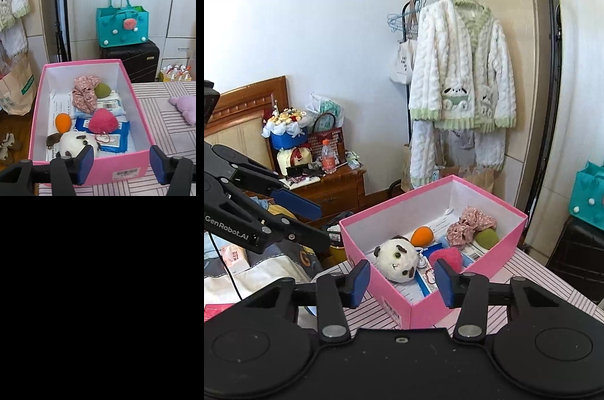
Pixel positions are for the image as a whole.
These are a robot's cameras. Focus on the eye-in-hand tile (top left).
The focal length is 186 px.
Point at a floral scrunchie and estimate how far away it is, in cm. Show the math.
Pixel: (85, 94)
Endpoints: (83, 111), (86, 76)
Apparent size = √((86 - 83)² + (111 - 76)²) = 35 px
Actual size ≈ 8.8 cm
Distance = focal length · actual size / apparent size = 186 · 8.8 / 35 = 46.8 cm
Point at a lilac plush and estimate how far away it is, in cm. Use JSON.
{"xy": [187, 108], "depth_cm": 48.1}
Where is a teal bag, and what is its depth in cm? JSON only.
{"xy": [122, 26], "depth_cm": 96.3}
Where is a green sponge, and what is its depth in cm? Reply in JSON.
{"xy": [102, 90], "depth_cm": 48.6}
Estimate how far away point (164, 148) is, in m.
0.42
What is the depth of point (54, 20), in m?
1.27
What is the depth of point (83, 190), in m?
0.33
